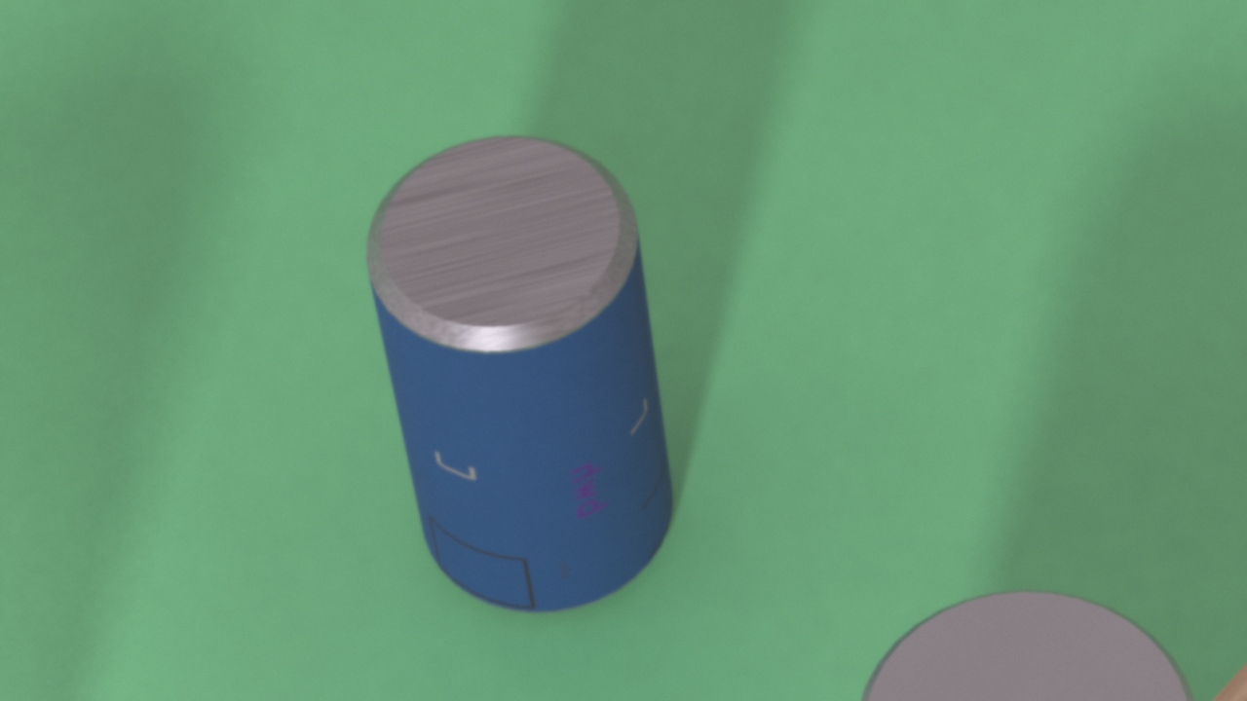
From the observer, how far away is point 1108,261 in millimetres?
1248

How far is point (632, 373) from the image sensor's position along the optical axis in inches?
44.71

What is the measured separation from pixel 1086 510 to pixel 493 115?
0.698 feet

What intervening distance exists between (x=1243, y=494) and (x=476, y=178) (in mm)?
224

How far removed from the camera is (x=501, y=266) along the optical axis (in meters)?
1.109

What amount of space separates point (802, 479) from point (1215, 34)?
0.187 metres

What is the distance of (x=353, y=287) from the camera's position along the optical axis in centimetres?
126.4

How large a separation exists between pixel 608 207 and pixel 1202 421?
191mm

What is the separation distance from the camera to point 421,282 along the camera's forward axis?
110.8 cm

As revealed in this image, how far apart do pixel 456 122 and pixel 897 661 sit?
0.342 meters

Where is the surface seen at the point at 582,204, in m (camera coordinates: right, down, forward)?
(-0.010, -0.035, 1.118)

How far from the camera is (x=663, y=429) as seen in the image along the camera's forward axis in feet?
3.883

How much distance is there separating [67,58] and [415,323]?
255 mm

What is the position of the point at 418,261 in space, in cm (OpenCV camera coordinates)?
(-4.9, -2.1, 111.2)

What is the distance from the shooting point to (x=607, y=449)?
1145 millimetres

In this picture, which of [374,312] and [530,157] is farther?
[374,312]

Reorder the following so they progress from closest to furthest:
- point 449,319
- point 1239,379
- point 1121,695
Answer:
1. point 1121,695
2. point 449,319
3. point 1239,379

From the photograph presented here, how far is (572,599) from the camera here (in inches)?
46.72

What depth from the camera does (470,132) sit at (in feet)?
4.243

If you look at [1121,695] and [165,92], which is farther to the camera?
[165,92]

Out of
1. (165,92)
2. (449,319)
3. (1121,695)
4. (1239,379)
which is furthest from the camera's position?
(165,92)

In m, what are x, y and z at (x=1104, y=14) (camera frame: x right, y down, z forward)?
(0.135, -0.094, 1.300)

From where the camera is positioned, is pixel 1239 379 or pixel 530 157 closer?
pixel 530 157
